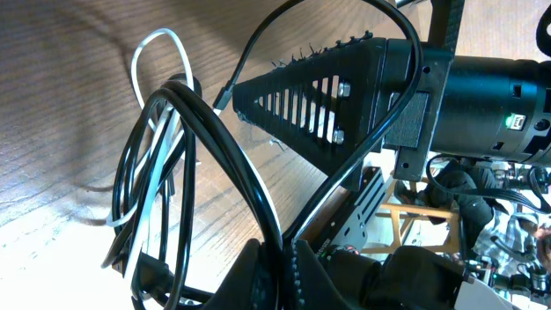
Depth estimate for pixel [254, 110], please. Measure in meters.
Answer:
0.149 m
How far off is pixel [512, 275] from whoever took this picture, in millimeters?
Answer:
1263 mm
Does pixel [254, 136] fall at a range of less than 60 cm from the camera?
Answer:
Yes
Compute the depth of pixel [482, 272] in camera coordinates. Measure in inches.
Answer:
52.9 in
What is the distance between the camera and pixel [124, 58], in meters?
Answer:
0.211 m
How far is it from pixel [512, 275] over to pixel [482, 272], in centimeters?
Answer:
11.3 cm
